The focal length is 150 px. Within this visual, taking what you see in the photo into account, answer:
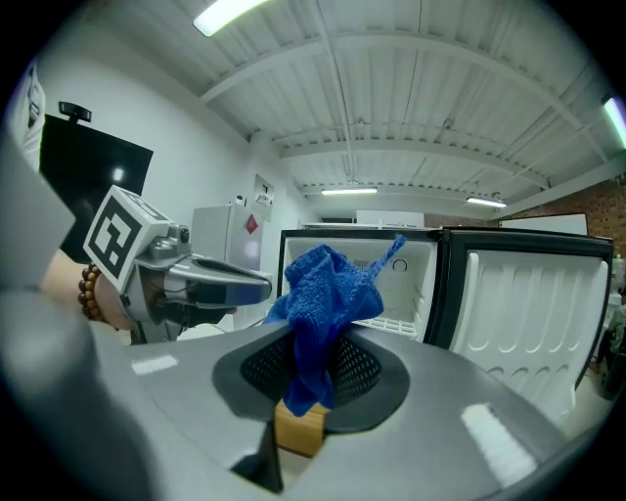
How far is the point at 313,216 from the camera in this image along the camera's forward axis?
453.6cm

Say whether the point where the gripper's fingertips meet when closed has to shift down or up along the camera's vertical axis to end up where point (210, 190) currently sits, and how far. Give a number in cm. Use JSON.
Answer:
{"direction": "up", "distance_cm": 70.4}

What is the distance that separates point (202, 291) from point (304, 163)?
3217 mm

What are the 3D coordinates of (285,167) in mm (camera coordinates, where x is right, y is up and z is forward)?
(-574, 1511, 2598)

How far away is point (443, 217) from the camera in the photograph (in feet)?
9.93

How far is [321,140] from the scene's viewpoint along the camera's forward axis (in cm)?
210.1

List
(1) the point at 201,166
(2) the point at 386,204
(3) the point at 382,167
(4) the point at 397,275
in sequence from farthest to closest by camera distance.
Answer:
(2) the point at 386,204, (3) the point at 382,167, (1) the point at 201,166, (4) the point at 397,275

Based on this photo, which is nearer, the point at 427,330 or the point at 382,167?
the point at 427,330

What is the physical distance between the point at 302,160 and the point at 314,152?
561 mm

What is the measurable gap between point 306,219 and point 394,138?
304.2cm

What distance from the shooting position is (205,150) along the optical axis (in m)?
1.27

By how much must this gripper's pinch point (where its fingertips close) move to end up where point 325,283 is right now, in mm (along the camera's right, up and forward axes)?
(13, 31, -20)

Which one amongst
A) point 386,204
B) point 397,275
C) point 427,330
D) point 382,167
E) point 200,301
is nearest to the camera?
point 200,301

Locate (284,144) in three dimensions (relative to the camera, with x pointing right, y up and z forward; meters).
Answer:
(-0.542, 1.791, 2.251)

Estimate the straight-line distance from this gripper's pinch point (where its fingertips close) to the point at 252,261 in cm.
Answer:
149.6

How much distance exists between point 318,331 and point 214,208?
150.6cm

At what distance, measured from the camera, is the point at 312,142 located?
216.1cm

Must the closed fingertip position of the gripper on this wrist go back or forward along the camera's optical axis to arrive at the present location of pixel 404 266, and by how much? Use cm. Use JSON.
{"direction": "forward", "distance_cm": 33.4}

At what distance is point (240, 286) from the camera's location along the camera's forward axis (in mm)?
138

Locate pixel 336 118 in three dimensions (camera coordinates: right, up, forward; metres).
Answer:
(0.290, 1.716, 1.605)

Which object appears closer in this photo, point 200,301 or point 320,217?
point 200,301

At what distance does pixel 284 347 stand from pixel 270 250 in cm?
248.7

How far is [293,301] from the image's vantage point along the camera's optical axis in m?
0.09

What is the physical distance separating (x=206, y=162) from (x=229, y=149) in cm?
40.9

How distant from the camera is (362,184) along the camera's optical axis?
3480 mm

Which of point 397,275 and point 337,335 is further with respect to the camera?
point 397,275

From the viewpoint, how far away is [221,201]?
157.8 cm
